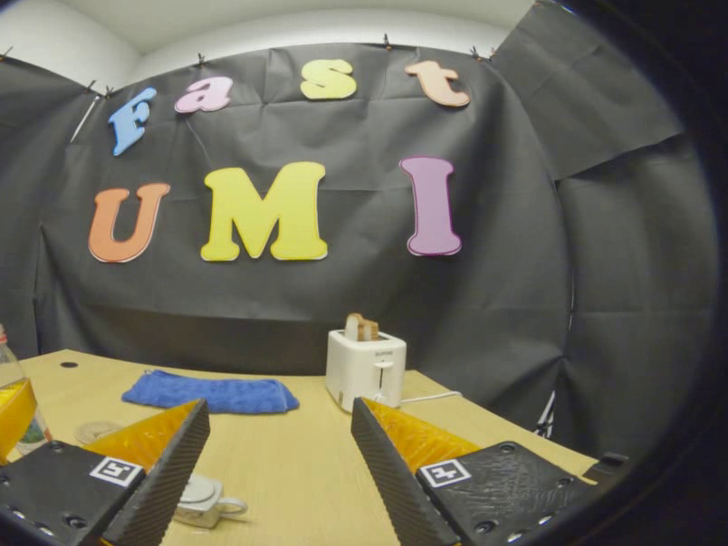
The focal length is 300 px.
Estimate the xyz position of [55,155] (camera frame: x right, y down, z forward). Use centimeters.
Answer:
(-141.8, -75.1, 74.5)

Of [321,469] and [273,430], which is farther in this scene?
[273,430]

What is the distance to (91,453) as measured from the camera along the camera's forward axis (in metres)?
0.044

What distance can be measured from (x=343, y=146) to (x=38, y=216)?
54.31 inches

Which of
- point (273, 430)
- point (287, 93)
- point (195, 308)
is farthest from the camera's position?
point (287, 93)

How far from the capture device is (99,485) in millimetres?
32

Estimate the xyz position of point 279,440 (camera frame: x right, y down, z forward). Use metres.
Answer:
(-0.119, 0.307, 0.397)

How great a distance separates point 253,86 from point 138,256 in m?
0.853

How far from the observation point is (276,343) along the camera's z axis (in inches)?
30.42

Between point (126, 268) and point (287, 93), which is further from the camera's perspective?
point (287, 93)

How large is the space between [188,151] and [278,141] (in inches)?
13.27

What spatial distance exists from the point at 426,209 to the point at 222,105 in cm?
84.8

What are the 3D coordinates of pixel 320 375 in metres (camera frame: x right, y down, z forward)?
(-0.112, 0.325, 0.789)

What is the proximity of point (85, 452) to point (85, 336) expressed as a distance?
115.9 centimetres

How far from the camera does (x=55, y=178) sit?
2.537ft

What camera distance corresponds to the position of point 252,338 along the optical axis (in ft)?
2.515

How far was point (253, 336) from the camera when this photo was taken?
30.19 inches

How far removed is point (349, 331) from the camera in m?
0.667

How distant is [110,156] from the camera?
84.9cm

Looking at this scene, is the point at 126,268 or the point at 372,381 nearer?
the point at 372,381

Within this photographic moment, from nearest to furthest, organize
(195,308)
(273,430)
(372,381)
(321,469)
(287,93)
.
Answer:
(321,469)
(273,430)
(372,381)
(195,308)
(287,93)

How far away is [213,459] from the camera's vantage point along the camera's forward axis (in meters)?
0.295

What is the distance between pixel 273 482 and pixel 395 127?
3.396 ft
